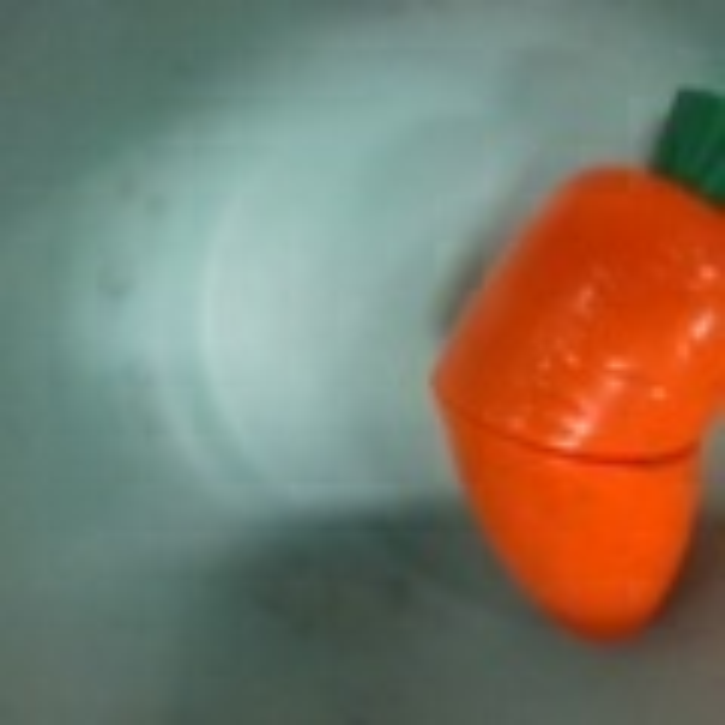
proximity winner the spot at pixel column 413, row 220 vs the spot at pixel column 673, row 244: The spot at pixel column 673, row 244
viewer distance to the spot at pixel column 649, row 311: 0.11 meters
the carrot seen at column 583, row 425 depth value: 0.11 meters
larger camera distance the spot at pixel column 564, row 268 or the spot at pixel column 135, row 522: The spot at pixel column 135, row 522
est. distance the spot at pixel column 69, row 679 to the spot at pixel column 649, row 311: 0.09 meters
